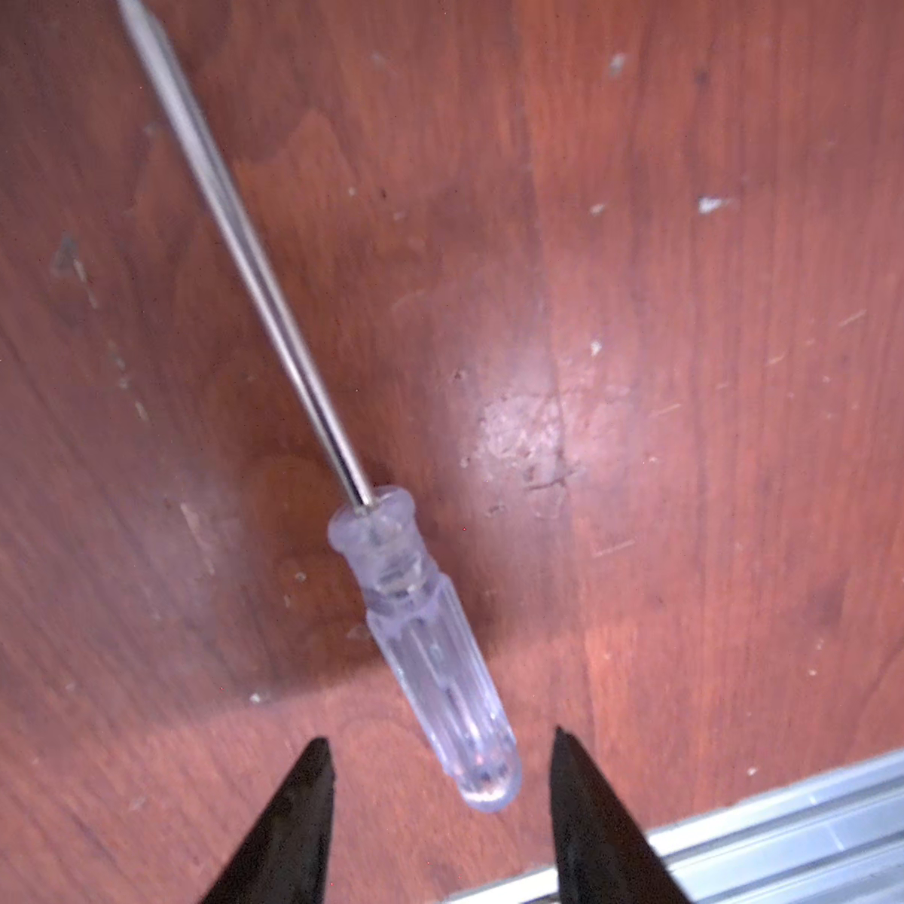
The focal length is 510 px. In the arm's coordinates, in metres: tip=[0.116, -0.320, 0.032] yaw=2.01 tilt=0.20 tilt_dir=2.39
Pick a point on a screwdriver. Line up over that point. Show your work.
Screwdriver: at (419, 626)
Spot straight below the gripper: (442, 715)
Gap right in the picture ≈ -0.004 m
Gap up in the picture ≈ 0.020 m
Picture right, in the arm's axes = (cos(yaw), sin(yaw)) = (cos(2.01), sin(2.01)) = (-0.425, 0.905)
Picture up, in the arm's axes = (-sin(yaw), cos(yaw)) = (-0.905, -0.425)
Move = gap right × picture right + gap up × picture up = -0.004 × (-0.425, 0.905) + 0.020 × (-0.905, -0.425) = (-0.016, -0.012) m
Goal = tip + move = (0.116, -0.320) + (-0.016, -0.012) = (0.100, -0.332) m
Distance to move = √((-0.016)² + (-0.012)²) = 0.02000 m
Lined up before moving (within 0.02 m)? 0.02000 ≥ 0.02, so no
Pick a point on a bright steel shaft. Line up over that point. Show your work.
Bright steel shaft: at (148, 35)
Spot straight below the gripper: (442, 715)
Gap right in the picture ≈ -0.036 m
Gap up in the picture ≈ 0.105 m
Picture right, in the arm's axes = (cos(yaw), sin(yaw)) = (cos(2.01), sin(2.01)) = (-0.425, 0.905)
Picture up, in the arm's axes = (-sin(yaw), cos(yaw)) = (-0.905, -0.425)
Move = gap right × picture right + gap up × picture up = -0.036 × (-0.425, 0.905) + 0.105 × (-0.905, -0.425) = (-0.080, -0.077) m
Goal = tip + move = (0.116, -0.320) + (-0.080, -0.077) = (0.036, -0.397) m
Distance to move = √((-0.080)² + (-0.077)²) = 0.111 m
Lined up before moving (within 0.02 m)? 0.111 ≥ 0.02, so no
